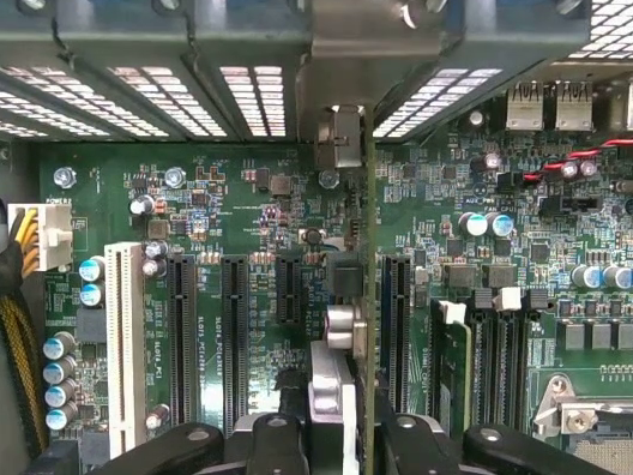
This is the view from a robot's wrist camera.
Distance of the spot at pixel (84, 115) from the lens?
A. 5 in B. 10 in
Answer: A
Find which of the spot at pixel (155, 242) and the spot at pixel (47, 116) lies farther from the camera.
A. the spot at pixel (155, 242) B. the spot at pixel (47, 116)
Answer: A
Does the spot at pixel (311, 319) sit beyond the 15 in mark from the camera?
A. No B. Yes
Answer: A
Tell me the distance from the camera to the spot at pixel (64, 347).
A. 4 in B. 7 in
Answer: B
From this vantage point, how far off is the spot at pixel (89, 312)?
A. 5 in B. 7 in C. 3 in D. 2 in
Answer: B
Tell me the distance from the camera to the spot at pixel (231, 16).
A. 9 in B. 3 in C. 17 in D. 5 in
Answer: B
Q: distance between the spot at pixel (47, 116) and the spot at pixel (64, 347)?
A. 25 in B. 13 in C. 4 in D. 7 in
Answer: C
